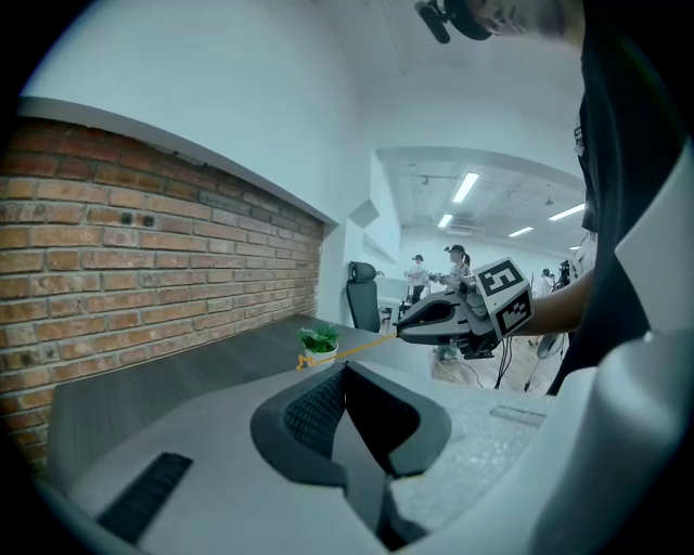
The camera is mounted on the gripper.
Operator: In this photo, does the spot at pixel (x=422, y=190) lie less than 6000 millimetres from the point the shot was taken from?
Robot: yes
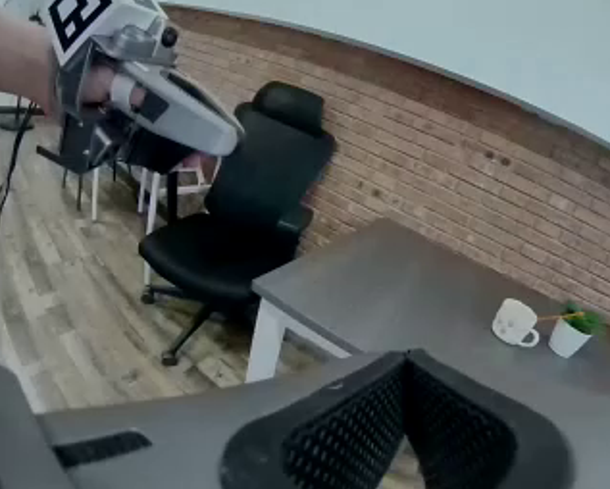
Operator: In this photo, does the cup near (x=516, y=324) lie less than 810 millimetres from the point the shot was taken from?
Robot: yes
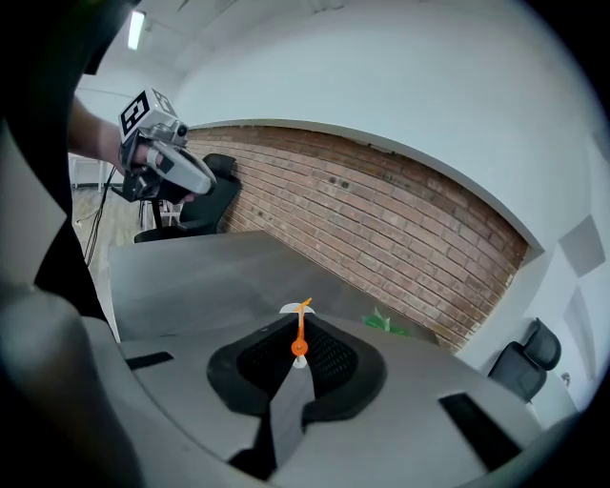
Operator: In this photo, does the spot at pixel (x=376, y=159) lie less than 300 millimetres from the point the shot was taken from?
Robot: no
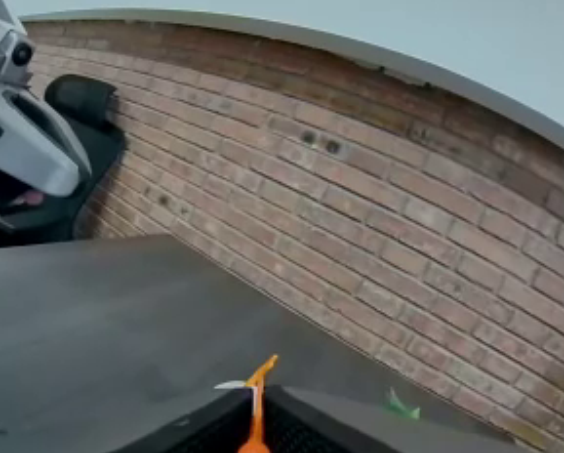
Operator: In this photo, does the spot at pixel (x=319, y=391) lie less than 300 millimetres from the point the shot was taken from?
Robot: no
